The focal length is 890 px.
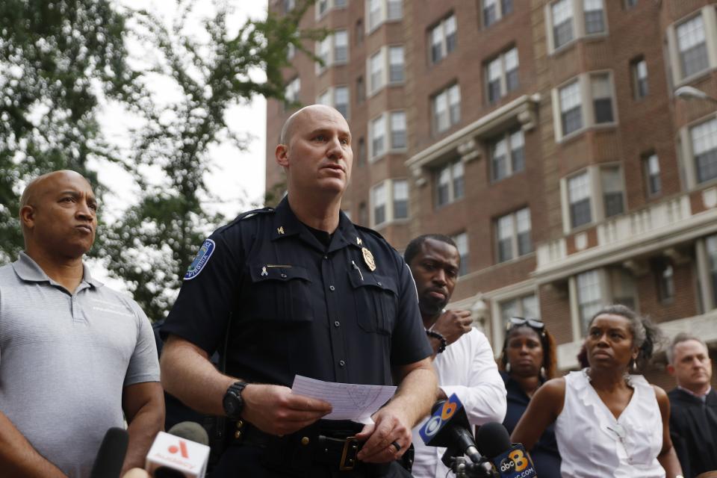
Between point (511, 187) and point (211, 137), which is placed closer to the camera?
point (211, 137)

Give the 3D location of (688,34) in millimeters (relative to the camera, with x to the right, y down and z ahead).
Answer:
(9328, -5765, 25203)

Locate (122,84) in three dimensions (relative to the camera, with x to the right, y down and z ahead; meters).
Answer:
(-3.86, -2.52, 14.56)

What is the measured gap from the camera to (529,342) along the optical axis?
23.4ft

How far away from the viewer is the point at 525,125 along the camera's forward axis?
3042 cm

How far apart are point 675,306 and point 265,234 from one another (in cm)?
2371

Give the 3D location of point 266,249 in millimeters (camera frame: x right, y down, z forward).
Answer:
(-350, 41, 3389)

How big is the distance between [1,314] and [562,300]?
26.0 metres

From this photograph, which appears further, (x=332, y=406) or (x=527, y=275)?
(x=527, y=275)

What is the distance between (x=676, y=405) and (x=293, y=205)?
200 inches

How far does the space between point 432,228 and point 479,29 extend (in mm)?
7725

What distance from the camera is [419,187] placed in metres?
35.3

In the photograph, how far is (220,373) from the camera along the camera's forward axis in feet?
10.4

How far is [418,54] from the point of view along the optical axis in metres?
36.9

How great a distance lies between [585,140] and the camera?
91.4ft

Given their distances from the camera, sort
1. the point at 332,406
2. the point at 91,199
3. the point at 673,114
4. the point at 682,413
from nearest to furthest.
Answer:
the point at 332,406 → the point at 91,199 → the point at 682,413 → the point at 673,114

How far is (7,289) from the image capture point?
3834mm

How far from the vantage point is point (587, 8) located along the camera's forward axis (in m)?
28.8

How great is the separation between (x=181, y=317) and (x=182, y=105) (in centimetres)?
1283

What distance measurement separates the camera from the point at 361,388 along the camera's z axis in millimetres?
2908

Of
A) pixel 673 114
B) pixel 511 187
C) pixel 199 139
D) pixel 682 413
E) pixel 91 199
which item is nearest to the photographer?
pixel 91 199

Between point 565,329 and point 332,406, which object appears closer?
point 332,406

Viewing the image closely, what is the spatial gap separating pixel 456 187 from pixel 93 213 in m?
29.7
